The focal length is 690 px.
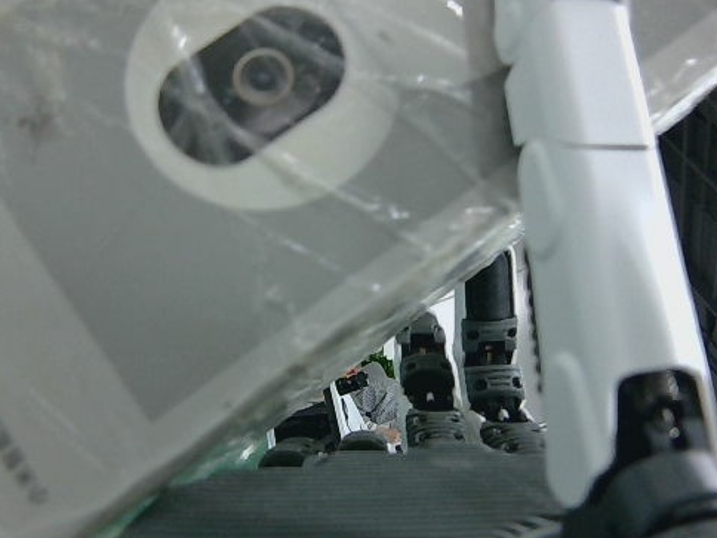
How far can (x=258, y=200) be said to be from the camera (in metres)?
0.244

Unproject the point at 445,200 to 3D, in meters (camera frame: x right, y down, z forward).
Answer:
(0.022, -0.017, 0.174)

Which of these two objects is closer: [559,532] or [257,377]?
[559,532]

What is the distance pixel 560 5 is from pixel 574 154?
0.106ft

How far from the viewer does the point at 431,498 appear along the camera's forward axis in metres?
0.160

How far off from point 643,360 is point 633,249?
2.0 centimetres

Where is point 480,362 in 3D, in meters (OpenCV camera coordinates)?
(0.045, 0.034, 0.251)

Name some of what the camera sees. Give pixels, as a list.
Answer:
- box (254,202)

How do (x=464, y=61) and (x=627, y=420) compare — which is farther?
(x=464, y=61)

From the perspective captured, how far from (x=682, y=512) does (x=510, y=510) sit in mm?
45

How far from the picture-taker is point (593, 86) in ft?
0.443

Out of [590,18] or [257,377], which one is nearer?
[590,18]

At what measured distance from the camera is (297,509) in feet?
0.522

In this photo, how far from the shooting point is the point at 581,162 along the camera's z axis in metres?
0.132

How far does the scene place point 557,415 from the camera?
0.131m

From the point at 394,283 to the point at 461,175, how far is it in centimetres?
4.1

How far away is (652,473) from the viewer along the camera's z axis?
0.118 meters

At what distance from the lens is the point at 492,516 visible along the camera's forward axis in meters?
0.150
